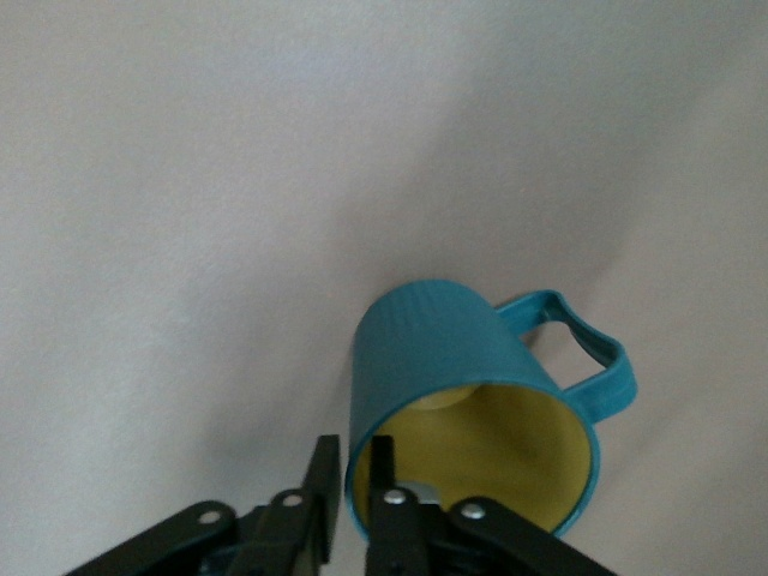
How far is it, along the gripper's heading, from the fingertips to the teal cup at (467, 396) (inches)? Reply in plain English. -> Measured along the approach axis, the fingertips are short of the teal cup at (467, 396) by 2.6 in.
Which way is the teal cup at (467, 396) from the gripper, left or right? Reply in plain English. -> The teal cup at (467, 396) is positioned to the gripper's right.
